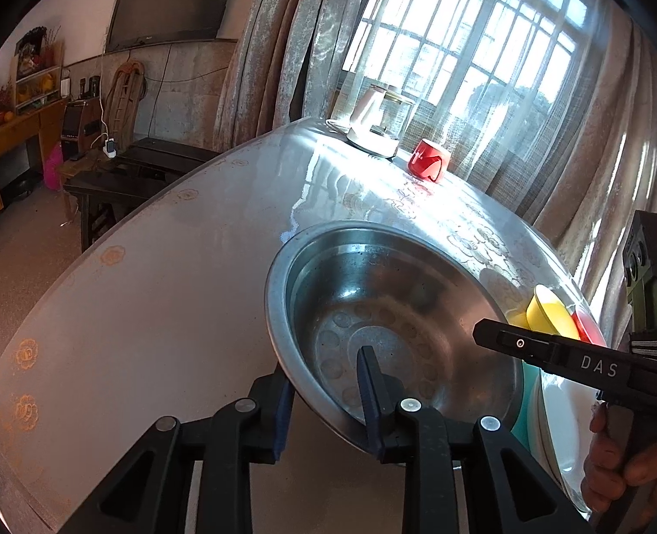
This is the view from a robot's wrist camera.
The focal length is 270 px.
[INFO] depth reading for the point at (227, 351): 6.3 in
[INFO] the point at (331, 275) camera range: 7.1 in
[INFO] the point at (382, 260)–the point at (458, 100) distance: 42.3 in
